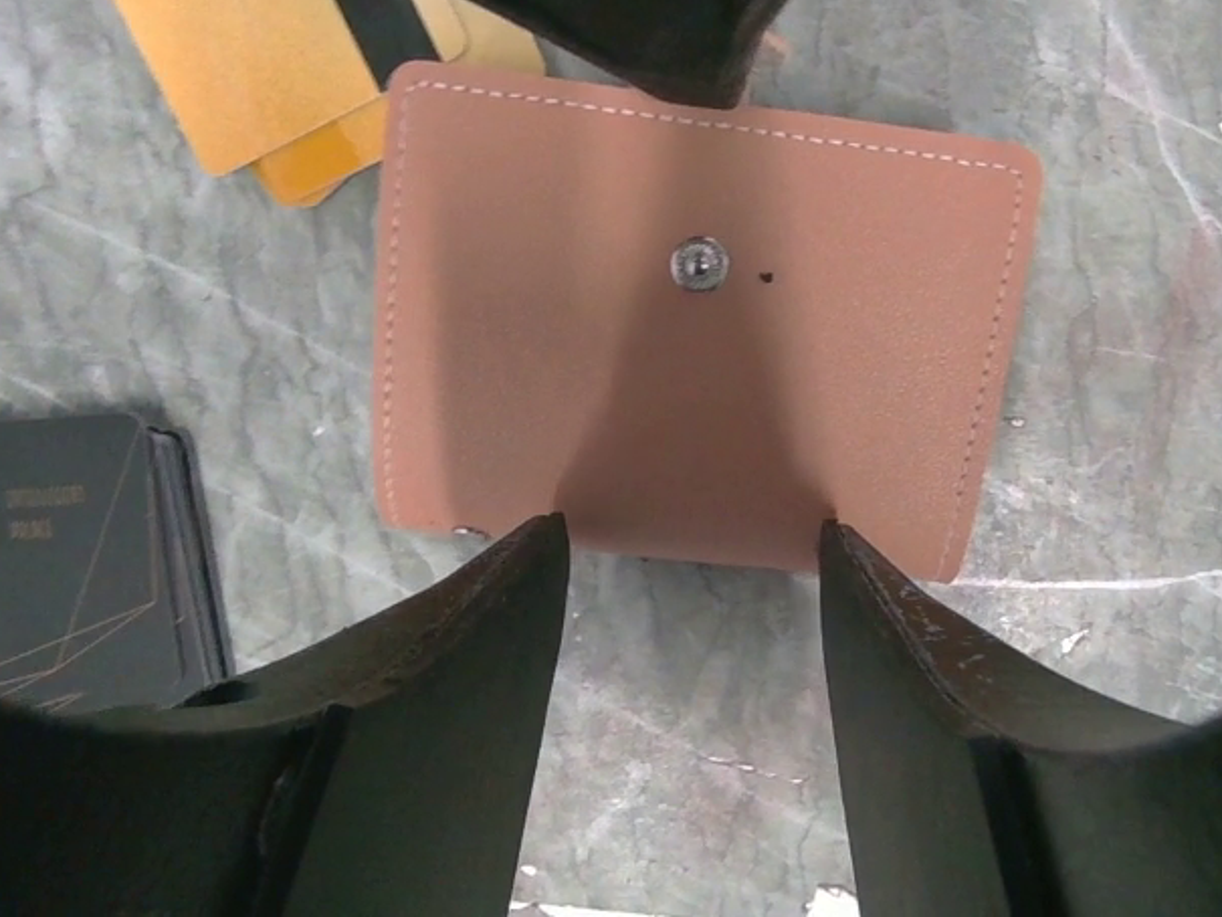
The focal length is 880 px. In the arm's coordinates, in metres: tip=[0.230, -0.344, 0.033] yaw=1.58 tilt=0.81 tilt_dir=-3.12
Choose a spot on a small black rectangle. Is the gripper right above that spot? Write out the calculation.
Small black rectangle: pixel (25, 556)
Going straight down, the gripper lands at: (692, 535)
Error right in the picture: about -0.128 m
Error up in the picture: about -0.008 m
Picture right, in the arm's axes = (cos(yaw), sin(yaw)) = (cos(1.58), sin(1.58)) = (-0.009, 1.000)
Picture up, in the arm's axes = (-sin(yaw), cos(yaw)) = (-1.000, -0.009)
Move = error right * picture right + error up * picture up = -0.128 * (-0.009, 1.000) + (-0.008) * (-1.000, -0.009) = (0.009, -0.128) m
New position = tip + move = (0.230, -0.344) + (0.009, -0.128) = (0.239, -0.472) m
Length of the move = sqrt(0.009^2 + (-0.128)^2) = 0.128 m
Lined up (within 0.02 m)? 0.128 >= 0.02, so no
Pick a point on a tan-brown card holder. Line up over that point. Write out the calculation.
Tan-brown card holder: pixel (701, 334)
Going straight down, the gripper lands at: (692, 535)
Error right in the picture: about 0.001 m
Error up in the picture: about 0.035 m
Picture right, in the arm's axes = (cos(yaw), sin(yaw)) = (cos(1.58), sin(1.58)) = (-0.009, 1.000)
Picture up, in the arm's axes = (-sin(yaw), cos(yaw)) = (-1.000, -0.009)
Move = error right * picture right + error up * picture up = 0.001 * (-0.009, 1.000) + 0.035 * (-1.000, -0.009) = (-0.035, 0.001) m
New position = tip + move = (0.230, -0.344) + (-0.035, 0.001) = (0.195, -0.343) m
Length of the move = sqrt((-0.035)^2 + 0.001^2) = 0.035 m
Lined up to begin with (within 0.02 m)? 0.035 >= 0.02, so no
